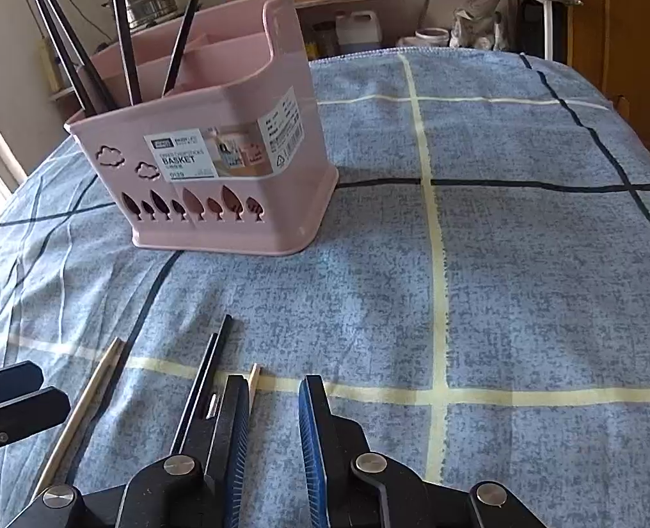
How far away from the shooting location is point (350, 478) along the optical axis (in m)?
0.074

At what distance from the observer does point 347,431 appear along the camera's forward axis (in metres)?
0.095

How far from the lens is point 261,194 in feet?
0.696

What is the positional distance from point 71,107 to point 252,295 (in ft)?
5.104

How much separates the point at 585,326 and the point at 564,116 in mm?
246

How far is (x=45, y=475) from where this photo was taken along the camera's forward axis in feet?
0.475

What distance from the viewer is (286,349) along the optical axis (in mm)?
186

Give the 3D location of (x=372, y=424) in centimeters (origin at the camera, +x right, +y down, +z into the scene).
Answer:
(2.1, 6.5, 15.2)

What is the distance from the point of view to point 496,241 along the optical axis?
8.31 inches

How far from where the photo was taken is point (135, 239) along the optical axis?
0.903 feet

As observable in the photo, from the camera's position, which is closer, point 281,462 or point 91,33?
point 281,462

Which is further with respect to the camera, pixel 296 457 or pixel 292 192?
pixel 292 192

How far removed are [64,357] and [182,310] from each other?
88 millimetres

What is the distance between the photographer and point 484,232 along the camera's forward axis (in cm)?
21.8

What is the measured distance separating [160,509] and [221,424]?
32mm

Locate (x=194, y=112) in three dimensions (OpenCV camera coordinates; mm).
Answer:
(-62, -76, 177)

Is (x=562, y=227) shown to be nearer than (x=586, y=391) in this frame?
No

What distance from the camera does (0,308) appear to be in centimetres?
25.0

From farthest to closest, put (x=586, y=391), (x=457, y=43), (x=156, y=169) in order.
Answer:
(x=457, y=43), (x=156, y=169), (x=586, y=391)

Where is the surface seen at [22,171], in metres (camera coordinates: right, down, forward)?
(-1.070, -0.362, 1.082)

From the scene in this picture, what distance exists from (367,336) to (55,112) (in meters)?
1.575

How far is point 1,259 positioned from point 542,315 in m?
0.464

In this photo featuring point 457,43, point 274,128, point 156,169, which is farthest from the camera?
point 457,43
